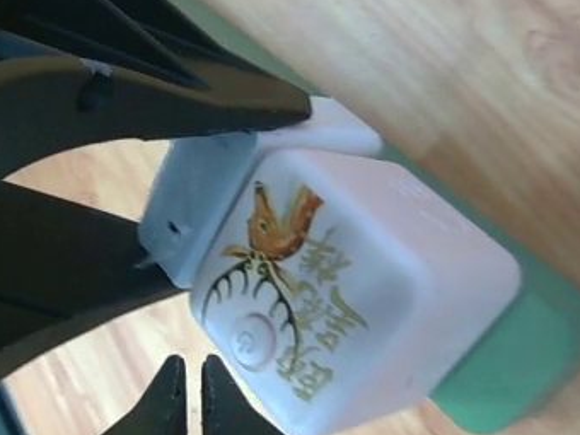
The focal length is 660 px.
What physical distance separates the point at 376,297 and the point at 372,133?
0.223 feet

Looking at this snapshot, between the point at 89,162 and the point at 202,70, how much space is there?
0.716 ft

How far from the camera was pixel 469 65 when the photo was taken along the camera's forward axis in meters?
0.229

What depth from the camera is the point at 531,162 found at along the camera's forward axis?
215 mm

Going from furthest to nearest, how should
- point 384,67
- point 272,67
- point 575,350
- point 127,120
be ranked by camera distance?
point 272,67
point 384,67
point 575,350
point 127,120

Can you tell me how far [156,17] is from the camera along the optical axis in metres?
0.171

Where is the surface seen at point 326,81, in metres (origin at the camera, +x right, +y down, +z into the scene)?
(0.013, -0.052, 0.263)

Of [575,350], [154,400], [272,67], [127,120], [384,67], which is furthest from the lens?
[272,67]

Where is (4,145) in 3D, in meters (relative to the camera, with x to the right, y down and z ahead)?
(-0.044, -0.011, 0.100)

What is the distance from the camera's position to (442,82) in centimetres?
23.4

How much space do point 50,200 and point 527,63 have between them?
15.2 cm

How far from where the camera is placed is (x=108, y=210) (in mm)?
350

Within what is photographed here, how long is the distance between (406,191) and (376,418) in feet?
0.192

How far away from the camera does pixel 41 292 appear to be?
16.6 cm

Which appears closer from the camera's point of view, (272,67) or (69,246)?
(69,246)

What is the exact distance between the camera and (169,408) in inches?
4.16

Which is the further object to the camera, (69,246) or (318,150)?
(69,246)

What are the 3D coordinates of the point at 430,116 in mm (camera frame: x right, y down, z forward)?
(47, -33, 237)

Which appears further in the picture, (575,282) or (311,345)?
(575,282)

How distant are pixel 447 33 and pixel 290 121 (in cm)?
8.5

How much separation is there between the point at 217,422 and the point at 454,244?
7.9 centimetres

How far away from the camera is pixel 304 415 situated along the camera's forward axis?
15.4cm

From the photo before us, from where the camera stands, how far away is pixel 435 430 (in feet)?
0.761
